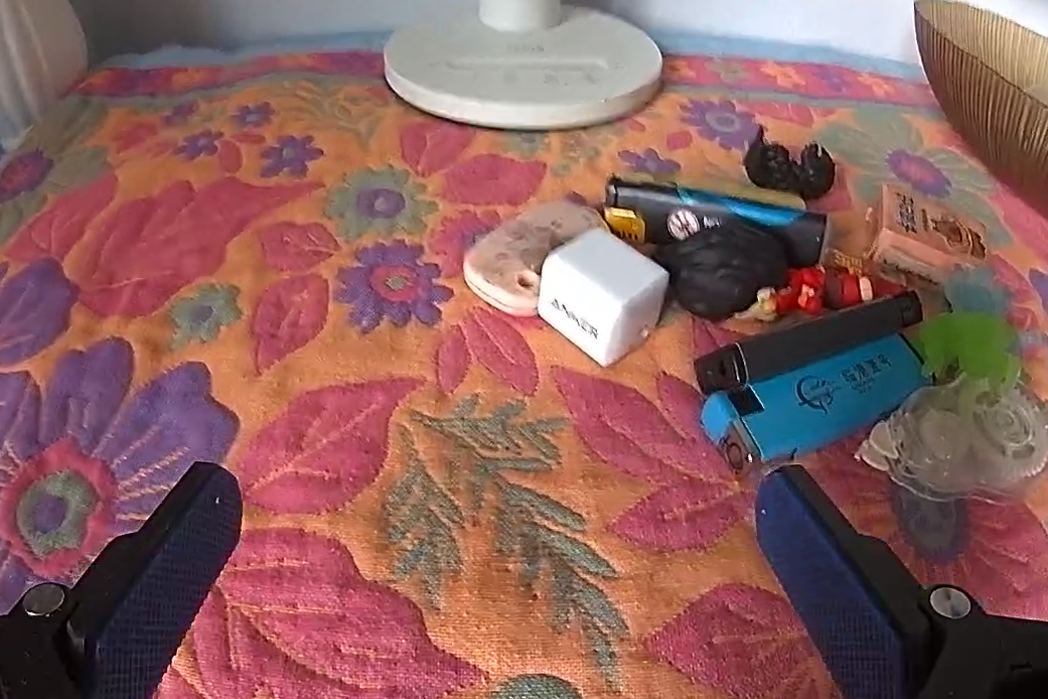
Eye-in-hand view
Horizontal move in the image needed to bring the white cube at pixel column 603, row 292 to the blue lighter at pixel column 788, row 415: right.
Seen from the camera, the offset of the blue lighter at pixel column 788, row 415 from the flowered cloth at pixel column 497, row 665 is 8cm to the right, 5cm up and 3cm forward.
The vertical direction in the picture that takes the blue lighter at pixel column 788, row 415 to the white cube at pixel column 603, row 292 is up.
